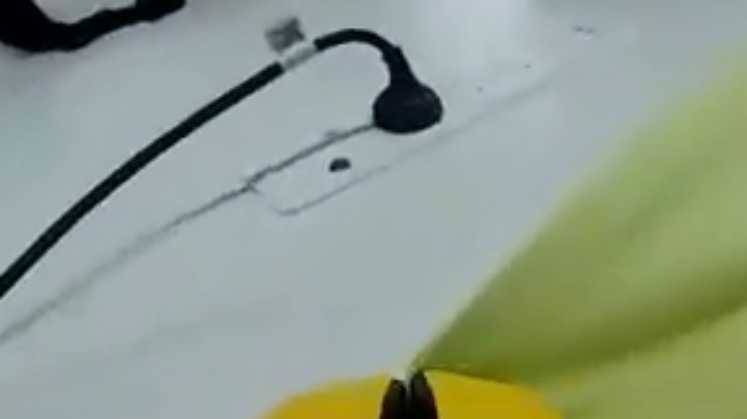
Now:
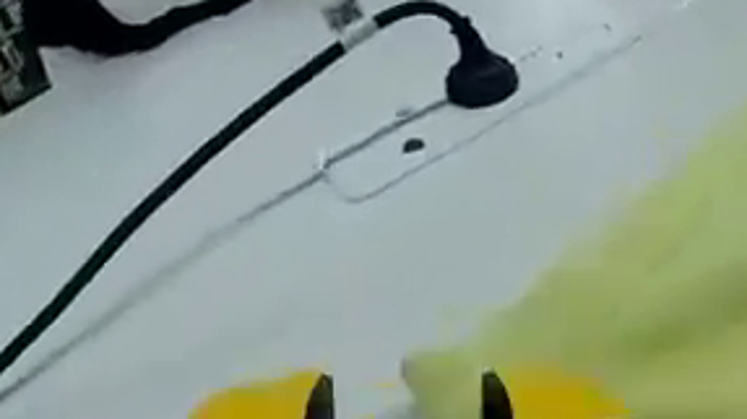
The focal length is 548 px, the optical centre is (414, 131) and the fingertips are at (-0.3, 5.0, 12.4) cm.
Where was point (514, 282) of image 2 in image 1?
[437, 298]
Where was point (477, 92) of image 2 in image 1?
[403, 119]
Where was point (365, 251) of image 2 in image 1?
[295, 262]
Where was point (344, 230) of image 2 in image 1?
[273, 241]
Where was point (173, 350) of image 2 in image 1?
[106, 350]
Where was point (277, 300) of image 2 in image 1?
[209, 306]
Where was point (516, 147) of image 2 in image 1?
[437, 173]
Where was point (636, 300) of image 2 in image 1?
[560, 318]
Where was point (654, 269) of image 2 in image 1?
[576, 290]
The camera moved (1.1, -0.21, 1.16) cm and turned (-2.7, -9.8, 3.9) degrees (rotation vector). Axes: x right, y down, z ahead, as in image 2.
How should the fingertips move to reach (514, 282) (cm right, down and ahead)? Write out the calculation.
In image 1: (437, 298)
Lens distortion: too large to triangulate
Depth ~ 17.0 cm
Right of the camera ~ 3.2 cm
Down from the camera ~ 4.9 cm
From the fingertips = (right, down, depth) - fingertips = (3.2, 4.9, 17.0) - (-0.3, 5.0, 12.4) = (3.5, -0.1, 4.6) cm
Between the fingers? no
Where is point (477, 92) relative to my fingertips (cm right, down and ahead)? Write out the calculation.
In image 1: (403, 119)
Lens distortion: small
Without the rotation = (403, 119) rotated by (2.7, 9.8, -3.9) degrees = (496, 90)
Parallax in x = 496 - 477 = 19 px
Pixels from centre = 496 - 414 = 82 px
Depth = (focal length * move right - pixels from centre * move ahead) / parallax = (548 * 1.1 - 82 * 1.16) / 19 = (602.8 - 95.12) / 19 = 507.68 / 19 = 26.7 cm
Right of the camera = (x - centre x) * depth / focal length = (477 - 414) * 26.7 / 548 = 3.1 cm
Down from the camera = (y - centre y) * depth / focal length = (92 - 131) * 26.7 / 548 = -1.9 cm
From the fingertips = (right, down, depth) - fingertips = (3.1, -1.9, 26.7) - (-0.3, 5.0, 12.4) = (3.4, -6.9, 14.3) cm
Between the fingers? no
